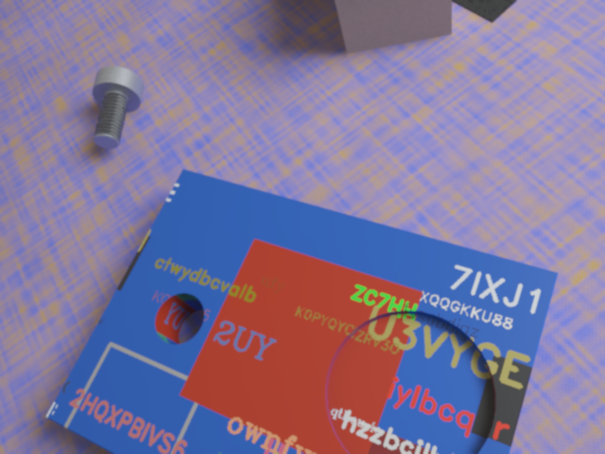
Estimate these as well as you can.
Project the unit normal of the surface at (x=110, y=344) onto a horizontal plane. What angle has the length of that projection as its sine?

0 deg

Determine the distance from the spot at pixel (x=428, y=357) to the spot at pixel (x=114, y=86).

19 centimetres

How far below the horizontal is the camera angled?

61 deg

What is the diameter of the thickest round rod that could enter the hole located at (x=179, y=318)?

2 centimetres

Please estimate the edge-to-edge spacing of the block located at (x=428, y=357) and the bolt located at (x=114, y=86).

5 centimetres

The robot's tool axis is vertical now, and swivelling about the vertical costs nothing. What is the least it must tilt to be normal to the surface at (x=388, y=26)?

90 deg

